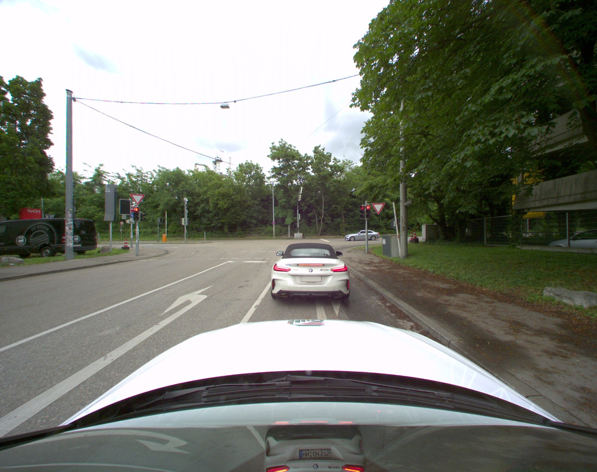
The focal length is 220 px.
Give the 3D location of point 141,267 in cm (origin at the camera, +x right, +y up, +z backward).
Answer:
(-744, -152, -1033)

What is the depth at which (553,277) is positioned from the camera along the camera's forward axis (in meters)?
5.48

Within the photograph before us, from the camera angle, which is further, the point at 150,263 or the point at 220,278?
the point at 150,263

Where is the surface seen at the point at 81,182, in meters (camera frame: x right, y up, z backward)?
(-46.89, 10.89, -47.39)

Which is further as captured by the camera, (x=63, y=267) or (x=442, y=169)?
(x=63, y=267)

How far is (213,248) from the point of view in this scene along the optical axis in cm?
2175

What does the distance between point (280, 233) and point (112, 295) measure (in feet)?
118

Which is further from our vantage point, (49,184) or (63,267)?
(49,184)

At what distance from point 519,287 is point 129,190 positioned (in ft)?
188

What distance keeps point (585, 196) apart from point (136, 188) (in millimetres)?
58492

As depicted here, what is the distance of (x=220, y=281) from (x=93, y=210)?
4893cm

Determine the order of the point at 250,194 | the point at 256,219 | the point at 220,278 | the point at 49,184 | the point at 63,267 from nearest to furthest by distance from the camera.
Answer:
the point at 220,278 → the point at 63,267 → the point at 49,184 → the point at 250,194 → the point at 256,219

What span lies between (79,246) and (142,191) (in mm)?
36662

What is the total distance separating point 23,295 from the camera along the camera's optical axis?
5.70 meters

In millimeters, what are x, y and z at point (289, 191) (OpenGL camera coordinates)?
(-2399, 7829, -40951)

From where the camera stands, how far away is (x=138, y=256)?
48.4 ft

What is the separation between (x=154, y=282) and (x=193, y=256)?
8055 millimetres

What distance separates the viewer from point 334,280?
15.4ft

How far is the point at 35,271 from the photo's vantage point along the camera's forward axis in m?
8.73

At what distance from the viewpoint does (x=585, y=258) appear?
7.44m

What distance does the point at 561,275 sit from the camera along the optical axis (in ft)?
18.4

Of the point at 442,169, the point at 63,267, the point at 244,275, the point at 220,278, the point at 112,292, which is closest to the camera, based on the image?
the point at 442,169

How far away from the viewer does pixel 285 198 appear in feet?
133
